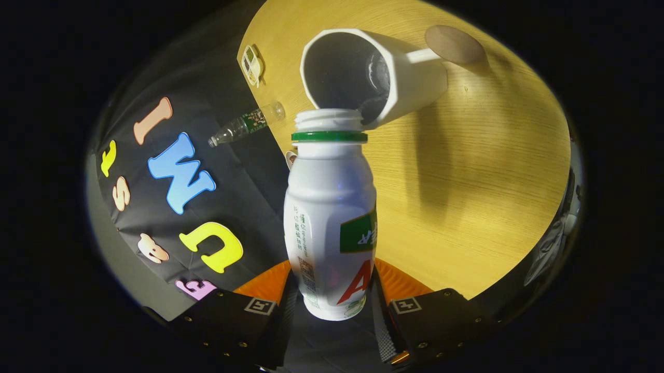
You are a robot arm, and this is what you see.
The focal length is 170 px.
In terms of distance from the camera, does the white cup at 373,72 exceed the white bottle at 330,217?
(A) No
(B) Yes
(B) Yes

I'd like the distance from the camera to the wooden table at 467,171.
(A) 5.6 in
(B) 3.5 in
(A) 5.6 in

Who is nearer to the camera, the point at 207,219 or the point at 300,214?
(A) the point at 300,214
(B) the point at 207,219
(A) the point at 300,214

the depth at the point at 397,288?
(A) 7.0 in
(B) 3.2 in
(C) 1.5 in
(B) 3.2 in

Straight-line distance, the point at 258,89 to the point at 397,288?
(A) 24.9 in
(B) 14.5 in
(A) 24.9 in

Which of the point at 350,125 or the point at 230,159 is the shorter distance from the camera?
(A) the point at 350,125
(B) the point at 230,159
(A) the point at 350,125

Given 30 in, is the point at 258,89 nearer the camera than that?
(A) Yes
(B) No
(A) Yes

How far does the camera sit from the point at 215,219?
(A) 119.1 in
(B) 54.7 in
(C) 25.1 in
(C) 25.1 in

